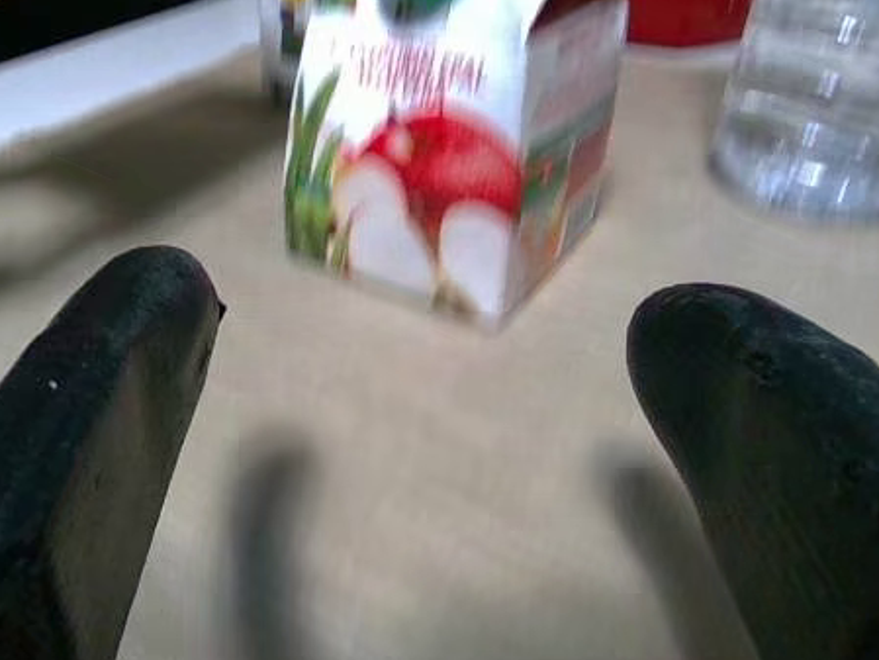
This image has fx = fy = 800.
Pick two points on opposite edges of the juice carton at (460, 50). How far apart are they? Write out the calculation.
True size ≈ 8.1 cm
Edge pixels: (304, 29), (618, 73)
Size in pixels = √((618 − 304)² + (73 − 29)²) = 317 px
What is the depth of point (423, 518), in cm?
14.3
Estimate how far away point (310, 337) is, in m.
0.191
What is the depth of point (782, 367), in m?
0.074
